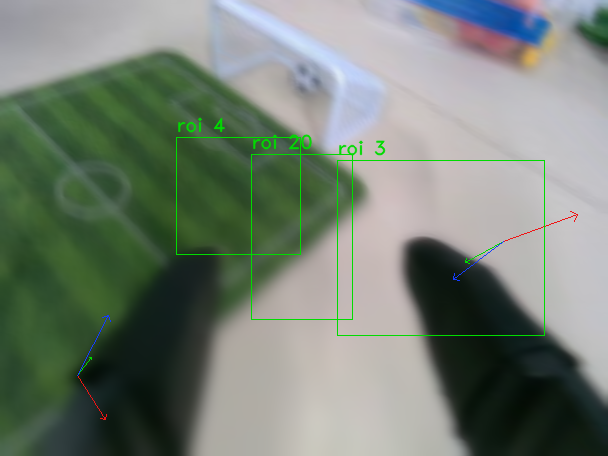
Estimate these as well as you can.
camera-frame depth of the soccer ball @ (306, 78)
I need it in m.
Around 0.281 metres.
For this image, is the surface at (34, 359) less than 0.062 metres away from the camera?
Nope.
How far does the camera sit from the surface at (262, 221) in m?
Around 0.204 metres.
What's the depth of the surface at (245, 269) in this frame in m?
Around 0.183 metres.
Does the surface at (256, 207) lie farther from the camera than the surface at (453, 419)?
Yep.
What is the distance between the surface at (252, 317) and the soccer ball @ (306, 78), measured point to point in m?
Around 0.192 metres.
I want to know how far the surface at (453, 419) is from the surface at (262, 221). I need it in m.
Around 0.145 metres.
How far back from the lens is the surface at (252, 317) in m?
Around 0.167 metres.
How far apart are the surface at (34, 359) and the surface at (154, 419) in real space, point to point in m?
Around 0.108 metres.
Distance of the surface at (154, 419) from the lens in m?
Around 0.063 metres.
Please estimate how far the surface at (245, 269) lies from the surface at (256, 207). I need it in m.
Around 0.042 metres.
